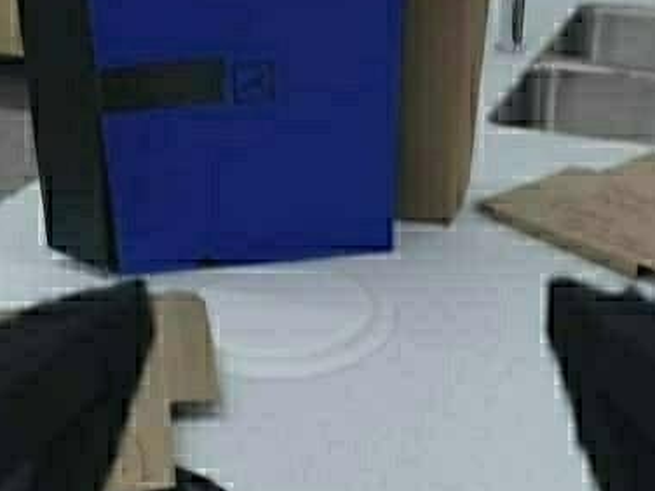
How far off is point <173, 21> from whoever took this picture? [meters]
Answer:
1.04 meters.
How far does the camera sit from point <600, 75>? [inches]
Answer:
70 inches.
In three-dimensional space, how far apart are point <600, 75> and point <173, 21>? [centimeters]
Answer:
93 centimeters.
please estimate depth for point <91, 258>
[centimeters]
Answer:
117 centimeters.
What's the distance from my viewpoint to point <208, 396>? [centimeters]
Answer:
95 centimeters.
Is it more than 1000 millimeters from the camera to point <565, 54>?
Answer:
Yep.
